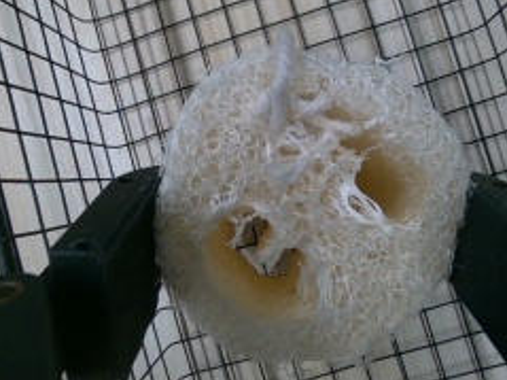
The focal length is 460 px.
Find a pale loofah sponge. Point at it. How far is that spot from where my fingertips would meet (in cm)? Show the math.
Where the fingertips would meet: at (296, 190), depth ≈ 11.2 cm
Pale loofah sponge: at (312, 196), depth ≈ 7.1 cm
Forward = object depth - fingertip depth = 7.1 - 11.2 = -4.1 cm
Right of the fingertips ≈ -0.1 cm
Down from the fingertips ≈ -0.1 cm
Total distance = sqrt(forward^2 + right^2 + down^2) = sqrt((-4.1)^2 + (-0.1)^2 + (-0.1)^2) = 4.1 cm
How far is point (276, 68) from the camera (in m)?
0.068
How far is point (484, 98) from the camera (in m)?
0.169
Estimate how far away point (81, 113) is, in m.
0.178
